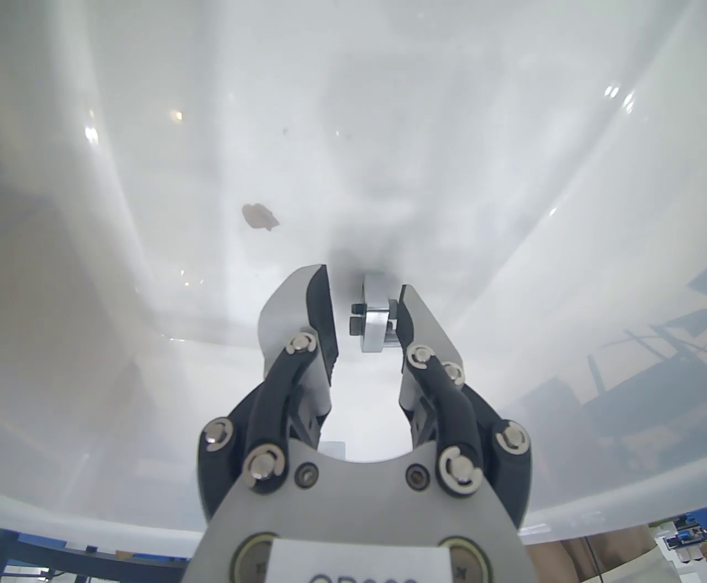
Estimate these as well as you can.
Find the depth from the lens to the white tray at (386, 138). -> 8.6 cm.
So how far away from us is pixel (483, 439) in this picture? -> 7.3 cm.
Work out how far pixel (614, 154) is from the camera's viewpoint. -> 8.9 cm.
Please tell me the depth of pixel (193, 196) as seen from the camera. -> 9.6 cm.
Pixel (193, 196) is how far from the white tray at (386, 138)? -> 7.2 cm.
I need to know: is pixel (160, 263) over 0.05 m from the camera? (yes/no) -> Yes.
